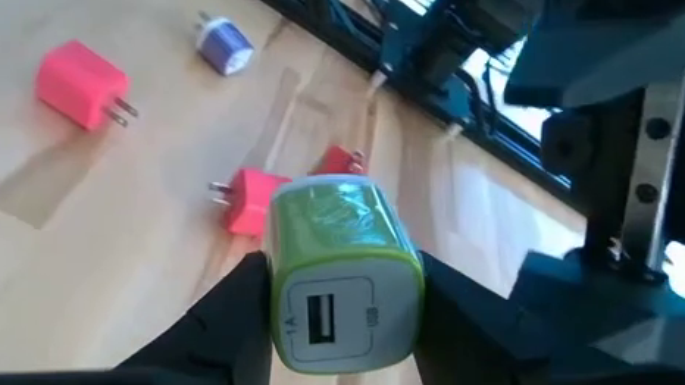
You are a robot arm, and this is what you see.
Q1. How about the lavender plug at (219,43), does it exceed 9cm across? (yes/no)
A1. No

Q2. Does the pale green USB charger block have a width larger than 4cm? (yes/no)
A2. No

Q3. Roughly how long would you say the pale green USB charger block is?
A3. About 4.3cm

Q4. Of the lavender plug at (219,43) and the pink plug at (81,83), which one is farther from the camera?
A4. The lavender plug

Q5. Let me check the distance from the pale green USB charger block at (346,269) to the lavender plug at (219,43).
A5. About 32.9cm

